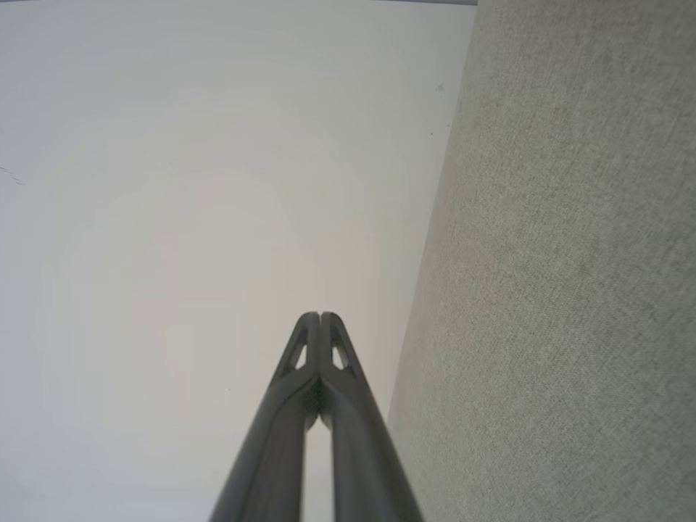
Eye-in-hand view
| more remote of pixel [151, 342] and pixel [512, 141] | pixel [151, 342] |
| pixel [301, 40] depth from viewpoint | 51.0cm |
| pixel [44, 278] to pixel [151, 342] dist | 19.5cm |
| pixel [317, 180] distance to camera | 55.7cm |
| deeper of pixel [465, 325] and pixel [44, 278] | pixel [44, 278] |
